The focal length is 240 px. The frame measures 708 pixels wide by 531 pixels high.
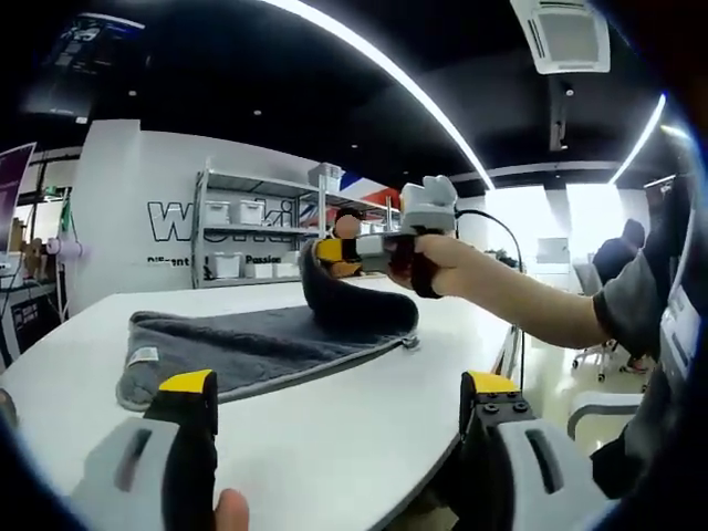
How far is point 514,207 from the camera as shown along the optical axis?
4684 mm

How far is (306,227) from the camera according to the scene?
12.899 feet

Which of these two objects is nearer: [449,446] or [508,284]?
[449,446]

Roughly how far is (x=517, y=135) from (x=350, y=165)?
3482 mm

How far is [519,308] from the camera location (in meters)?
0.209

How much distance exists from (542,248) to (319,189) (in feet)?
17.273

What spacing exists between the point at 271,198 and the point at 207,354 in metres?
3.586

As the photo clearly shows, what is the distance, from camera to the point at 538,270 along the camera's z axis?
423.3 cm

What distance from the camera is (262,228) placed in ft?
8.002

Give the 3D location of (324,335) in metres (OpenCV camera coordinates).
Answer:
(-0.035, 0.107, 0.360)

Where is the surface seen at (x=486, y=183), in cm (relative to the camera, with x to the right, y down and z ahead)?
(333.0, -203.5, 458.2)

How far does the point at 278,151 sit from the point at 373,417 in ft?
13.330

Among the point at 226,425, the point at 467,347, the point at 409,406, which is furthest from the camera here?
the point at 467,347

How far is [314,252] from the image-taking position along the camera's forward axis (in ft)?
0.996

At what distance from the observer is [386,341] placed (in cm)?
31.9

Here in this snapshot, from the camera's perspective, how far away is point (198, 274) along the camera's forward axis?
208.3cm

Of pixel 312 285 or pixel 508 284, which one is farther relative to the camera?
pixel 312 285

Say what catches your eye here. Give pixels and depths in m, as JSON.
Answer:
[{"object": "white table", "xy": [332, 444], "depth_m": 0.129}, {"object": "dark grey towel", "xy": [243, 343], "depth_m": 0.270}]
